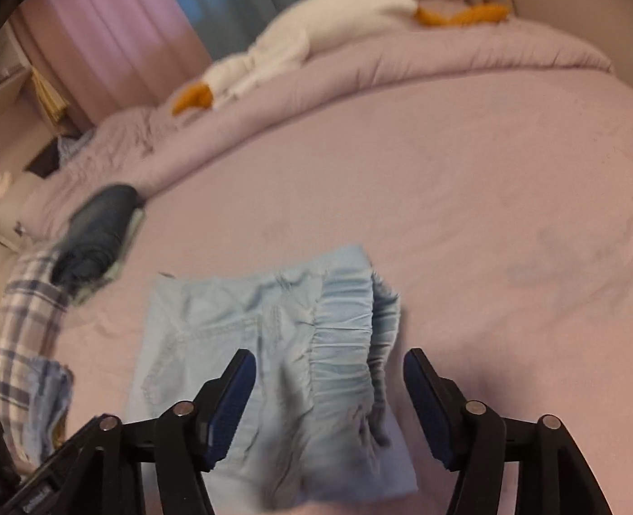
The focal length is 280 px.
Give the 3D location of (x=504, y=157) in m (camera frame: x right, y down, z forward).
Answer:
(0.198, -0.113, 0.235)

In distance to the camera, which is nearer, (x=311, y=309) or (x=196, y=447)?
(x=196, y=447)

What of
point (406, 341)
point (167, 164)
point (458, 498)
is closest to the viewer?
point (458, 498)

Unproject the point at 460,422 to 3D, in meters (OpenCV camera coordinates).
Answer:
(0.041, 0.047, 0.063)

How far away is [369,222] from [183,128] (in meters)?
0.605

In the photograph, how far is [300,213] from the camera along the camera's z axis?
0.306 m

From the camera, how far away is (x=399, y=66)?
0.416 meters

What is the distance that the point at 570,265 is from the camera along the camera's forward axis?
14.6cm

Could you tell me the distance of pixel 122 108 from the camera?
106.8 centimetres

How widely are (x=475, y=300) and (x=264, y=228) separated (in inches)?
9.21

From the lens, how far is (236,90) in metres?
0.561

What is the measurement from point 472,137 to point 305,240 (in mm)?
233

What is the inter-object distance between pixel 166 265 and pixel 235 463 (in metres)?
0.306

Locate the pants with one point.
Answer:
(261, 361)

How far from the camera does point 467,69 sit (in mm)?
388

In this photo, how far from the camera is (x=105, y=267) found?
456mm

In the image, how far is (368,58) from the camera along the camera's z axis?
0.428 m

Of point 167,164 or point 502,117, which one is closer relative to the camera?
point 502,117
